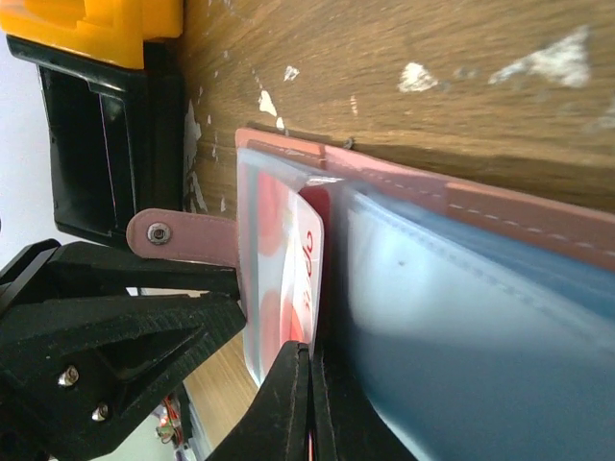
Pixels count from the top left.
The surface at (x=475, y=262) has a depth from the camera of 5.8 cm.
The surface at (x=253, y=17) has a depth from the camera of 12.4 cm.
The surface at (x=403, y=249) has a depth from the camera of 7.1 cm.
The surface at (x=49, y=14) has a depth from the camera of 17.3 cm.
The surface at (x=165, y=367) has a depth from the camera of 14.6 cm.
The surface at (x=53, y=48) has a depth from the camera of 17.2 cm.
